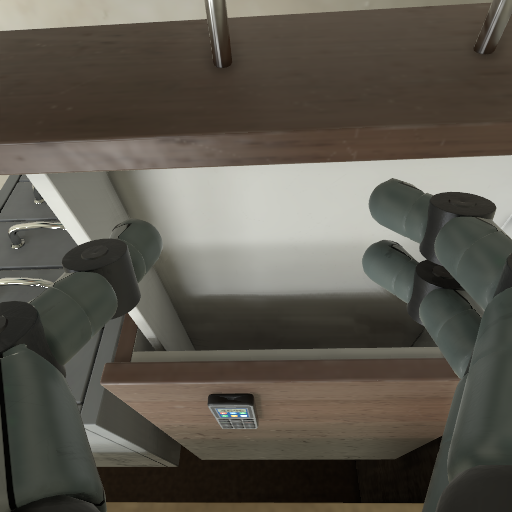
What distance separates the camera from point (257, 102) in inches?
6.24

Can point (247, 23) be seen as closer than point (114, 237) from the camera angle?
No

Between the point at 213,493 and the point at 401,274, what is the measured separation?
4.381ft

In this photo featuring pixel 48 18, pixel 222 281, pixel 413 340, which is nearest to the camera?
pixel 222 281

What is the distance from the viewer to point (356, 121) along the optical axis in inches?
5.76

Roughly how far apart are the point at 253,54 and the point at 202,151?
71mm

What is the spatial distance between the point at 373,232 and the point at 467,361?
25.1 cm

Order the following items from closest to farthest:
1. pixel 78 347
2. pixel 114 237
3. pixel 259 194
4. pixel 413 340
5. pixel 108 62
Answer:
1. pixel 78 347
2. pixel 114 237
3. pixel 108 62
4. pixel 259 194
5. pixel 413 340

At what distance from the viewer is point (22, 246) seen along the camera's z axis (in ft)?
1.811

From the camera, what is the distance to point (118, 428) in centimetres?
44.8

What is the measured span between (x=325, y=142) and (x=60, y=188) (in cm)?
15.7

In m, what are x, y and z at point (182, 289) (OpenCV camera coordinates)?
(-0.084, 0.038, 0.411)

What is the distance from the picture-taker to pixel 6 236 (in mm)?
567

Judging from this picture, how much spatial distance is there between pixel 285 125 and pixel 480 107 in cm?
8.1

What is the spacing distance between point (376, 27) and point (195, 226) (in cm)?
20.0

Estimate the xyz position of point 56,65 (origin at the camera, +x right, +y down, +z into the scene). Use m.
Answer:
(-0.106, -0.101, 0.189)

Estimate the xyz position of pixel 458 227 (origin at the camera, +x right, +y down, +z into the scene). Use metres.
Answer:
(0.050, -0.007, 0.089)

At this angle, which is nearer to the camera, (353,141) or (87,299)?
(87,299)

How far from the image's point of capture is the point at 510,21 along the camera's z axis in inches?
7.55

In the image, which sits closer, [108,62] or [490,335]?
[490,335]

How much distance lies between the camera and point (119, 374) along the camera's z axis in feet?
1.129

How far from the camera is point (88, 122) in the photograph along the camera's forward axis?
0.512 feet

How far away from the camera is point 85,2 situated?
1.983 feet
